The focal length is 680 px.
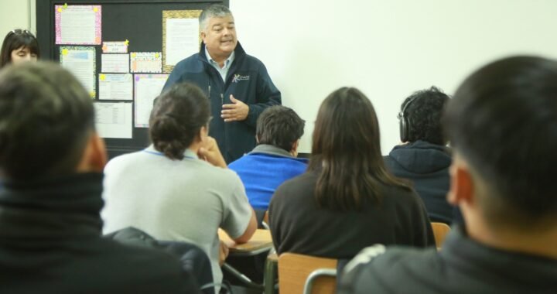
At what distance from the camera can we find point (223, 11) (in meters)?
4.63

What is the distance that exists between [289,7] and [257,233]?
93.4 inches

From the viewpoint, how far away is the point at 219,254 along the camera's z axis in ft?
8.24

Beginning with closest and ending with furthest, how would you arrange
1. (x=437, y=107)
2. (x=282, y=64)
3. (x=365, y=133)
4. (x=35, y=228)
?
1. (x=35, y=228)
2. (x=365, y=133)
3. (x=437, y=107)
4. (x=282, y=64)

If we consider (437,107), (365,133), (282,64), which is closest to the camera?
(365,133)

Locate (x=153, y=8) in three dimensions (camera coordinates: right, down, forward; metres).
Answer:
(-0.96, -1.07, 5.23)

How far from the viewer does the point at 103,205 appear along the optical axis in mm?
1206

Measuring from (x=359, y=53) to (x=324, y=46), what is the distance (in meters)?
0.25

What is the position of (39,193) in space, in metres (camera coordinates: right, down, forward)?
(-0.39, 0.08, 1.10)

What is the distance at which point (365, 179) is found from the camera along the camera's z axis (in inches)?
88.1

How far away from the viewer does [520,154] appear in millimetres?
892

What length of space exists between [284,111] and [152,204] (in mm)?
1429

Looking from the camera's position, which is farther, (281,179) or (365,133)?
(281,179)

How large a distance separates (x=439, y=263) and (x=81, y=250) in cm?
57

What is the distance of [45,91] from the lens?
3.62 ft

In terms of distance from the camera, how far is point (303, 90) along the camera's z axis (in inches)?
192

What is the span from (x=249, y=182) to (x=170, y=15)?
7.66 ft

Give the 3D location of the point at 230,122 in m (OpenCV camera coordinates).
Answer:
(-0.34, -0.17, 4.71)

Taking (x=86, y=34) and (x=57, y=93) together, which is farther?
(x=86, y=34)

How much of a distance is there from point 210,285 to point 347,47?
3.26 metres

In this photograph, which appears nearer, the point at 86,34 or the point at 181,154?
the point at 181,154

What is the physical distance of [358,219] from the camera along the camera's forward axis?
2.22 metres

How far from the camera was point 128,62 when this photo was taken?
17.5 ft
